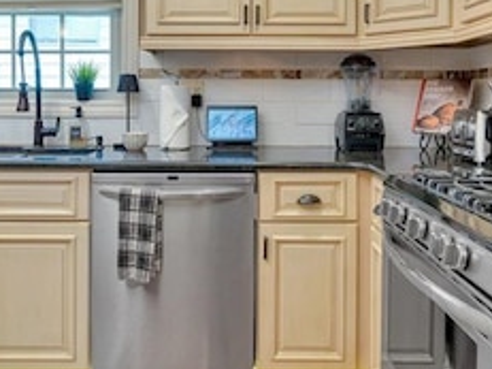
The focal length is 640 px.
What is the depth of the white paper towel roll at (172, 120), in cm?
292.6
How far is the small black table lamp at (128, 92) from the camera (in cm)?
299.2
